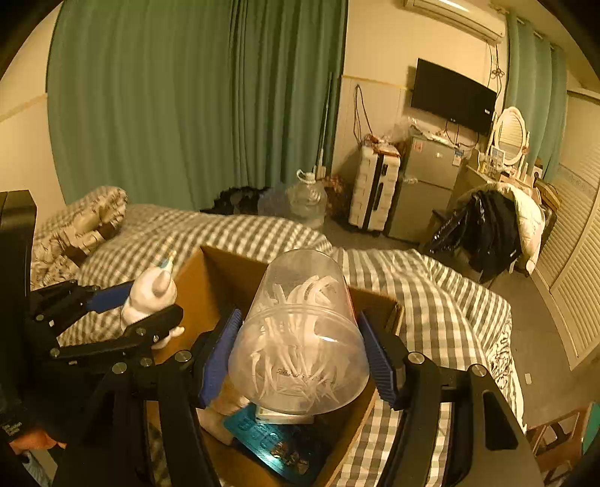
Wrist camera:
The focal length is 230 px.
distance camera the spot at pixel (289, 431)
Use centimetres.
about 17.0 centimetres
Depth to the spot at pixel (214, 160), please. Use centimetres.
about 169.8 centimetres
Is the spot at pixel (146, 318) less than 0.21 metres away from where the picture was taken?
yes
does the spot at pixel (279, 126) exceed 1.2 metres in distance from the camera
yes
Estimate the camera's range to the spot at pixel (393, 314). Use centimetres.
about 16.9 centimetres
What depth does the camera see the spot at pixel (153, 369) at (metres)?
about 0.065 metres
